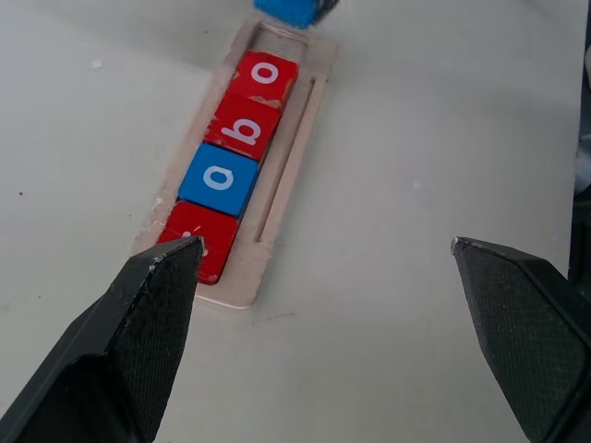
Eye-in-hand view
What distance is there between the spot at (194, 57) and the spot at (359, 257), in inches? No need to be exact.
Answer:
6 inches
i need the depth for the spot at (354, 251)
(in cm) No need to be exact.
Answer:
18 centimetres
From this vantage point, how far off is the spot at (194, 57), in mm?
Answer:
203 millimetres
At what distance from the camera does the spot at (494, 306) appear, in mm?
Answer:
81 millimetres
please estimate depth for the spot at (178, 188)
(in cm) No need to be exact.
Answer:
18 centimetres
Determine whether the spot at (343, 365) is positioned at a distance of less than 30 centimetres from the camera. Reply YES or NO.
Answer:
YES
